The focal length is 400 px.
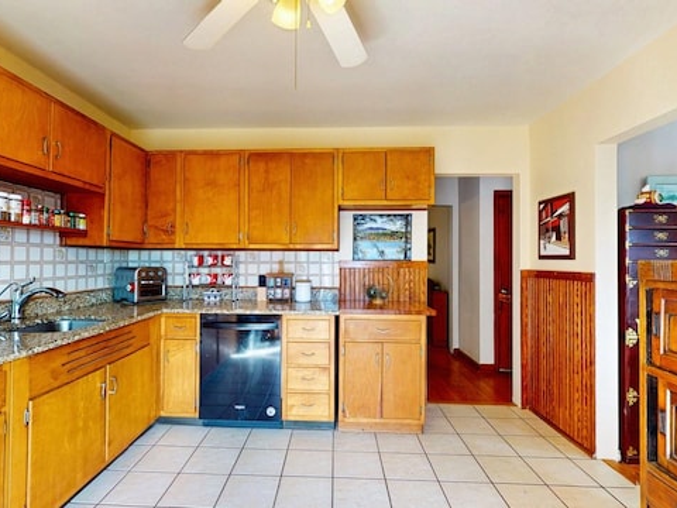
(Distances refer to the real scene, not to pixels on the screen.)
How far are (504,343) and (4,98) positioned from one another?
4889mm

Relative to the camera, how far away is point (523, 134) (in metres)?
3.59

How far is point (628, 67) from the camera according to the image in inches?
95.3

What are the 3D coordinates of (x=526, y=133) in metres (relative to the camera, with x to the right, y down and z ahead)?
(1.63, -1.05, 3.59)

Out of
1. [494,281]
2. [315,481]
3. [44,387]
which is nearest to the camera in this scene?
[44,387]

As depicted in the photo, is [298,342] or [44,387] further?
[298,342]

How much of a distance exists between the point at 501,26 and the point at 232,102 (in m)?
1.88

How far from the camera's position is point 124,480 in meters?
2.22

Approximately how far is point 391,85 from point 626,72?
4.46ft

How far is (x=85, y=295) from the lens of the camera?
119 inches

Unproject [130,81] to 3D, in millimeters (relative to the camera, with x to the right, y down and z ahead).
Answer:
(-1398, -1157, 2627)

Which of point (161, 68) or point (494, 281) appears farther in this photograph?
point (494, 281)

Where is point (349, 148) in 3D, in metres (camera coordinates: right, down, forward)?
(0.08, -0.85, 3.25)

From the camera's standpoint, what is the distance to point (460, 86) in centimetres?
277

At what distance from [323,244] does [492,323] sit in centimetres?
262

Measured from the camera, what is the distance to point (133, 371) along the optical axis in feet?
8.42

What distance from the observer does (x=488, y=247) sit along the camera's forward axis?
4.79m

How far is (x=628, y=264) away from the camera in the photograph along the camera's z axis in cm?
257

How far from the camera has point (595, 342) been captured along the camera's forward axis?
2678 mm

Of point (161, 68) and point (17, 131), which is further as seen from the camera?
point (161, 68)

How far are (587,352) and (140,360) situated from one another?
118 inches

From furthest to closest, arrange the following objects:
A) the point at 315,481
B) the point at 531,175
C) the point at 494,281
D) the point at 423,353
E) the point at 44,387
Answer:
the point at 494,281 → the point at 531,175 → the point at 423,353 → the point at 315,481 → the point at 44,387

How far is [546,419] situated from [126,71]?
3919 millimetres
